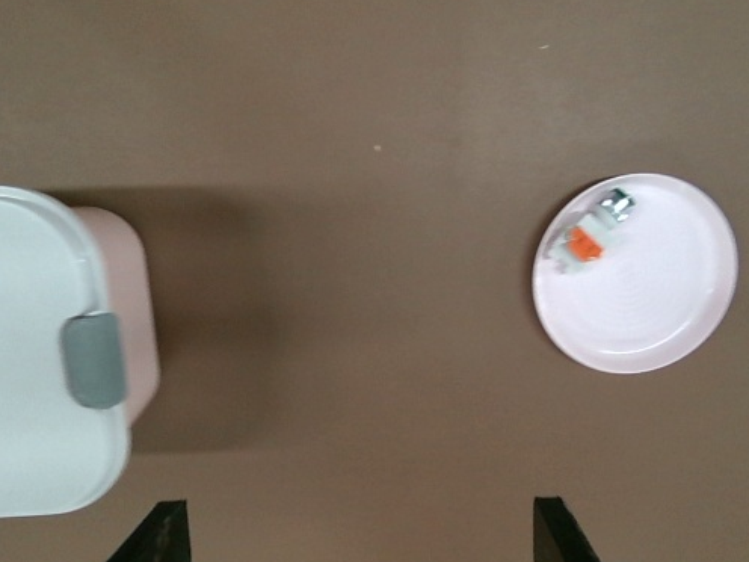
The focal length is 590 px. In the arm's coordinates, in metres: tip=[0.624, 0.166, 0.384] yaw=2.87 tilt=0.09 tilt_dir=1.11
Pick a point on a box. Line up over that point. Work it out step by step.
Box: pixel (5, 370)
Going straight down, the gripper lands at: (391, 276)
Gap right in the image ≈ -0.263 m
Gap up in the image ≈ -0.037 m
Image right, in the arm's axes = (cos(yaw), sin(yaw)) = (cos(2.87), sin(2.87)) = (-0.963, 0.268)
Image up, in the arm's axes = (-sin(yaw), cos(yaw)) = (-0.268, -0.963)
Move = gap right · image right + gap up · image up = -0.263 · (-0.963, 0.268) + (-0.037) · (-0.268, -0.963) = (0.263, -0.035) m
Goal = tip + move = (0.624, 0.166) + (0.263, -0.035) = (0.887, 0.131) m
Distance to move = √(0.263² + (-0.035)²) = 0.265 m
Lined up to begin with (within 0.02 m)? 0.265 ≥ 0.02, so no
